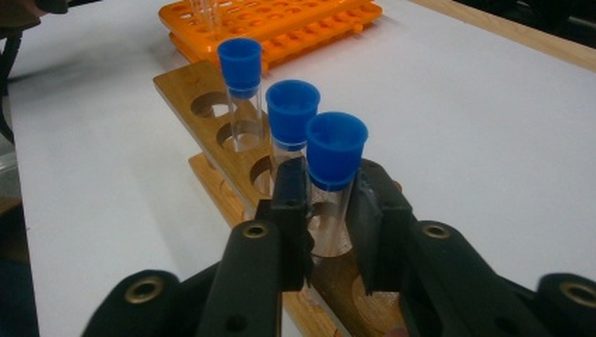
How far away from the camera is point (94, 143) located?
266mm

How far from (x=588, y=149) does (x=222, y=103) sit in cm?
28.2

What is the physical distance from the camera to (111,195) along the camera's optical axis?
228mm

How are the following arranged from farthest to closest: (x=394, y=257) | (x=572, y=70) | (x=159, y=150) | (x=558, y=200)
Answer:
(x=572, y=70) > (x=159, y=150) > (x=558, y=200) > (x=394, y=257)

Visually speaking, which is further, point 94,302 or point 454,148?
point 454,148

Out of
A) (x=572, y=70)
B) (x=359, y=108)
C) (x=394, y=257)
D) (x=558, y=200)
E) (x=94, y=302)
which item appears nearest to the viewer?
(x=394, y=257)

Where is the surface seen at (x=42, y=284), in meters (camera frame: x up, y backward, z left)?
(-0.071, -0.186, 0.156)

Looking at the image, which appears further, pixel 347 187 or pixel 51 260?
pixel 51 260

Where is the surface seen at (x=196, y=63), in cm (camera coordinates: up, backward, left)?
(6.3, -18.3, 6.1)

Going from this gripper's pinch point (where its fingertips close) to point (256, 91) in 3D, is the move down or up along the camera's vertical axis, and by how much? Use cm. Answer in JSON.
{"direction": "up", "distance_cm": 3.7}

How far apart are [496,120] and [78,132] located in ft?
1.235

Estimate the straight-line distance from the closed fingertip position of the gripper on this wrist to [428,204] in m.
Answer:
0.131

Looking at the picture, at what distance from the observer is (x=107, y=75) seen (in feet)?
1.109

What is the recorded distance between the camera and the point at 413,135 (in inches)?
10.17

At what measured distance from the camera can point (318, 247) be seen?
0.089 metres

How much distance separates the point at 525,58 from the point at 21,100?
53.5 cm

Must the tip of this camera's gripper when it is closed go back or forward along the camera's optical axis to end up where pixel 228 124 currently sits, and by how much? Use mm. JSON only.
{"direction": "forward", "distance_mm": 34}

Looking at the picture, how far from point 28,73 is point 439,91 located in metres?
0.450

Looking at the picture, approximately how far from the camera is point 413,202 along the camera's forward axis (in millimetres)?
214

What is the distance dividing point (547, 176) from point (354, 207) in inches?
8.63

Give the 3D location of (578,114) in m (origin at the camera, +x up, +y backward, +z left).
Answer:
(0.047, -0.268, -0.248)

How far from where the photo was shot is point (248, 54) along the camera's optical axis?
11.4 cm

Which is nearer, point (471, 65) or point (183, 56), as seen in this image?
point (471, 65)

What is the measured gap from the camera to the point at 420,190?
221mm

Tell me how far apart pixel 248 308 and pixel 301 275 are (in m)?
0.034

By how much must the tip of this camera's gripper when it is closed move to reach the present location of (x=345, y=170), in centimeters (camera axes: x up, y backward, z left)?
(0.6, 3.9, -0.3)

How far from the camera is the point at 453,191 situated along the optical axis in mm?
219
